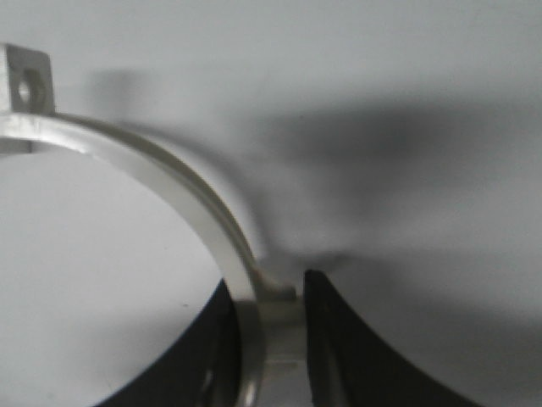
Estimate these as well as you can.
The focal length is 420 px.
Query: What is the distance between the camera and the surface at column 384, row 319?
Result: Estimated at 5.5 in.
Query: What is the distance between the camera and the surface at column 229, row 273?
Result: Estimated at 4.0 in.
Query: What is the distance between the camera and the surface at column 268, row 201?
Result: Estimated at 5.5 in.
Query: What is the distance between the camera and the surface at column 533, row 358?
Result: Estimated at 5.4 in.
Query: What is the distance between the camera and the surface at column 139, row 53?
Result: Estimated at 5.6 in.
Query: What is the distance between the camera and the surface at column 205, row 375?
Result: Estimated at 2.7 in.
